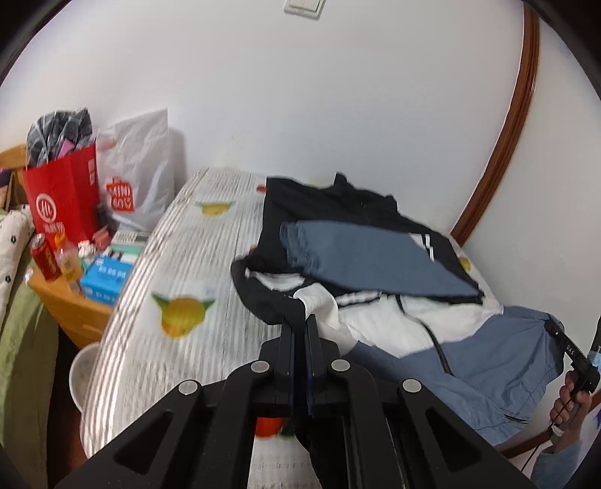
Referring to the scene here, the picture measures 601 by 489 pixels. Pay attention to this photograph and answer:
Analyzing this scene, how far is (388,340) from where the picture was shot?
27.6 cm

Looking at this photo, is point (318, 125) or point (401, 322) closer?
point (401, 322)

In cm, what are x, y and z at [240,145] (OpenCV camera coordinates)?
(-14.4, -29.6, 53.0)

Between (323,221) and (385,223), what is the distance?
220 millimetres

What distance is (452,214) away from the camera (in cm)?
70.6

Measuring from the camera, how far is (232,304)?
10.86 inches

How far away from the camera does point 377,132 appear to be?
523 mm

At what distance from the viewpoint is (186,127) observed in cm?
47.5

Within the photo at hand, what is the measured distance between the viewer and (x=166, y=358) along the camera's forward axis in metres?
0.197

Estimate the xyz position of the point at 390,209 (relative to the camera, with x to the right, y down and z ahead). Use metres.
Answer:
(0.268, -0.147, 0.614)

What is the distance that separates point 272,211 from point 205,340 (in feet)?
0.819

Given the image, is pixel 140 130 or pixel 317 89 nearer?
pixel 140 130

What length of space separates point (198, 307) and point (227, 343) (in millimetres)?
57

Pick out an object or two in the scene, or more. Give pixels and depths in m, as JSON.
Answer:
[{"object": "jacket", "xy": [394, 323], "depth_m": 0.300}, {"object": "table", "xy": [176, 271], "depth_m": 0.284}]

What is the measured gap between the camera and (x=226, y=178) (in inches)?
20.23

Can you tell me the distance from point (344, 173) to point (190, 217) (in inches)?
16.86

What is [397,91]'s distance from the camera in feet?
1.433

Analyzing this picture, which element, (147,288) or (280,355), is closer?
(280,355)
